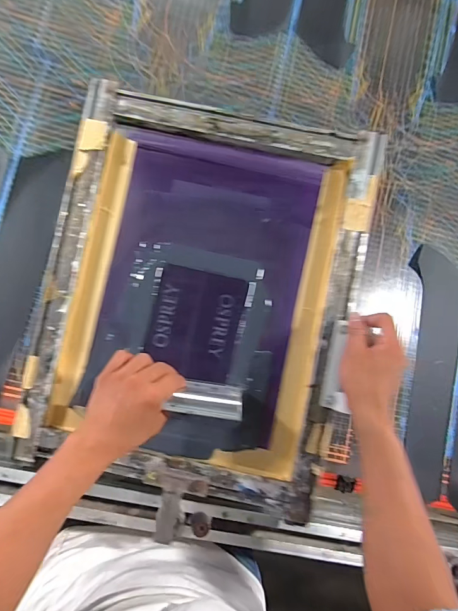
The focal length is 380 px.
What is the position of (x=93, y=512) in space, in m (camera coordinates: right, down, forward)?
(-0.187, 0.286, 0.494)

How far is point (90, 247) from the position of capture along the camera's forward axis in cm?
55.9

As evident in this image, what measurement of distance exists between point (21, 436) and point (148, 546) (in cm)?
23.9

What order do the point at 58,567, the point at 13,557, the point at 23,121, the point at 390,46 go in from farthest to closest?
the point at 390,46 → the point at 23,121 → the point at 58,567 → the point at 13,557

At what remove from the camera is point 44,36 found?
62.9 centimetres

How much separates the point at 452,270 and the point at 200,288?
45.5 cm

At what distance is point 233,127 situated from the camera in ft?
1.813

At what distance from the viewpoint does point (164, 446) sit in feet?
1.724

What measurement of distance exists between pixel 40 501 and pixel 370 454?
0.342 m

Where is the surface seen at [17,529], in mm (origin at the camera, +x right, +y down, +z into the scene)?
(-190, 201, 320)

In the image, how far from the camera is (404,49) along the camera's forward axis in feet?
2.428

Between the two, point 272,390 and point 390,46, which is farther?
point 390,46

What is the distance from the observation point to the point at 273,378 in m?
0.535

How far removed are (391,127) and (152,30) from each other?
0.446 meters

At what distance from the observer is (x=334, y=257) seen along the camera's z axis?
0.539 meters

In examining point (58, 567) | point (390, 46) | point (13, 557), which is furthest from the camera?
point (390, 46)

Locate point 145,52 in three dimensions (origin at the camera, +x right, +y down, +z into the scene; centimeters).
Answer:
(-14.0, -41.8, 65.5)

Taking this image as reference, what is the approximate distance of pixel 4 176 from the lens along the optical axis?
584mm

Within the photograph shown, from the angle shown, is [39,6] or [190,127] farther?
[39,6]

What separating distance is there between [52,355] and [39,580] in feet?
0.968

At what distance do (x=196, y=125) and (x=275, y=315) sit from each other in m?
0.291

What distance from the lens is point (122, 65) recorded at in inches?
25.37
